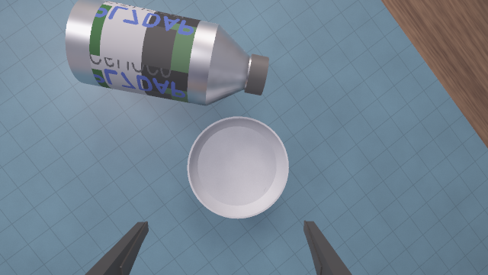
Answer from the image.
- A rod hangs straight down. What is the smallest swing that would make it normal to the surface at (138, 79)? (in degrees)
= 52
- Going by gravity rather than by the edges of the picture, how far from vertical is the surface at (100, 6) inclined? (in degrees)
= 53
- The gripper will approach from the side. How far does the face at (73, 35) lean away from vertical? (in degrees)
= 78
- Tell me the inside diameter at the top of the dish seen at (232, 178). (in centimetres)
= 8.0
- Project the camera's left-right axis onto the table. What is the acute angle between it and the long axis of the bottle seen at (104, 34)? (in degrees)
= 10
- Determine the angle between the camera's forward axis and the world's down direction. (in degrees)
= 5
